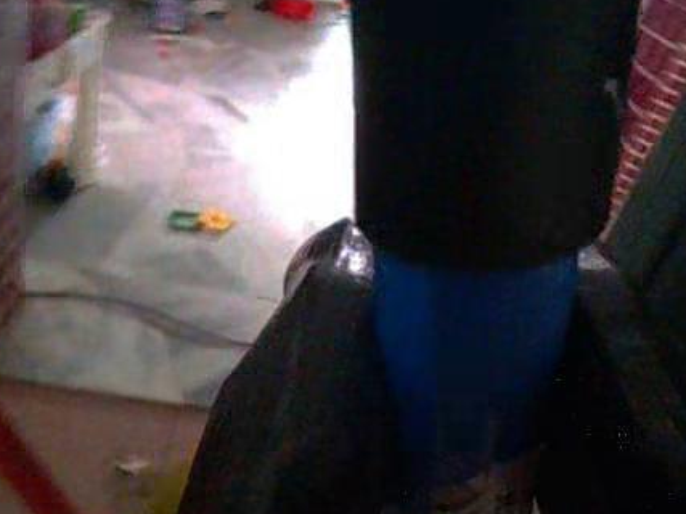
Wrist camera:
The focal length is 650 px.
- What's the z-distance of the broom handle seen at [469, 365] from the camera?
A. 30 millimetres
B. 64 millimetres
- B
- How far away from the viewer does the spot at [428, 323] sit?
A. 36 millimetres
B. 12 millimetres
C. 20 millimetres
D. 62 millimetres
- D
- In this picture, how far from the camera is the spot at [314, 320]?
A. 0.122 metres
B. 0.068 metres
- B
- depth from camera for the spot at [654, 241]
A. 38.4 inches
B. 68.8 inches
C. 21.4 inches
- A
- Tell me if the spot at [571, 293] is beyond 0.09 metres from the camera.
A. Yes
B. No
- B
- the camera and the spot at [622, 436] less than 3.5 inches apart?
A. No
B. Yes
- B
